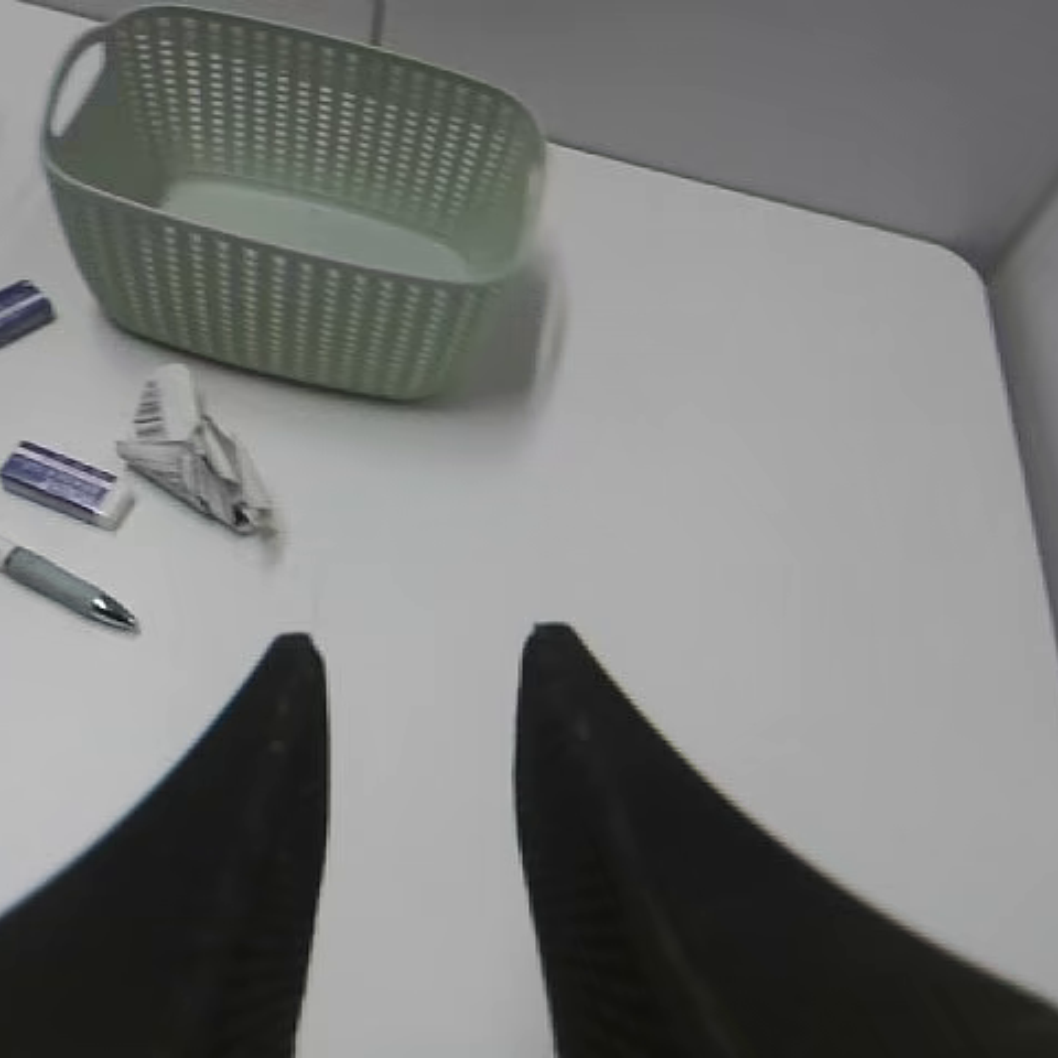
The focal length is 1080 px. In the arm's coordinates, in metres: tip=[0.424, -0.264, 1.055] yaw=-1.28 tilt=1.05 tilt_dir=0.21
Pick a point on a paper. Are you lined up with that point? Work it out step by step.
Paper: at (197, 452)
Going straight down, the gripper lands: below the picture
Gap right in the picture ≈ -0.052 m
Gap up in the picture ≈ 0.217 m
Picture right, in the arm's axes = (cos(yaw), sin(yaw)) = (cos(-1.28), sin(-1.28)) = (0.287, -0.958)
Picture up, in the arm's axes = (-sin(yaw), cos(yaw)) = (0.958, 0.287)
Move = gap right * picture right + gap up * picture up = -0.052 * (0.287, -0.958) + 0.217 * (0.958, 0.287) = (0.193, 0.112) m
Target = tip + move = (0.424, -0.264) + (0.193, 0.112) = (0.617, -0.152) m
Length of the move = sqrt(0.193^2 + 0.112^2) = 0.223 m
Lined up (within 0.02 m)? 0.223 >= 0.02, so no
